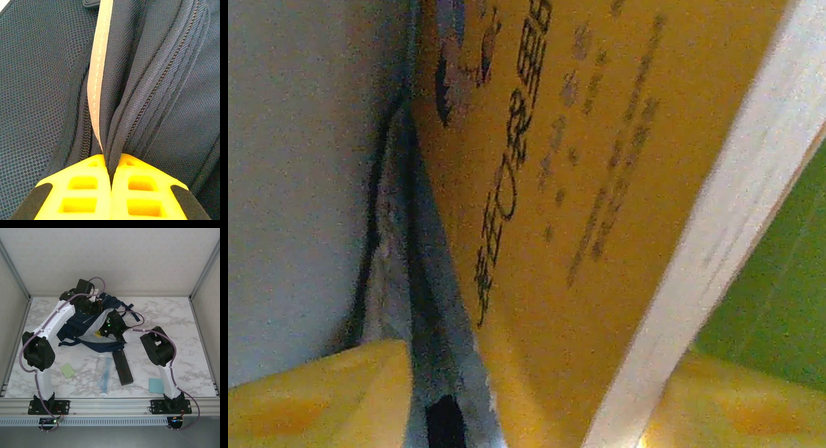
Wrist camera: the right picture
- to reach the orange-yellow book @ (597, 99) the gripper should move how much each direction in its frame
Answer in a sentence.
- It needs 9 mm to the right, 53 mm up and 5 mm back.
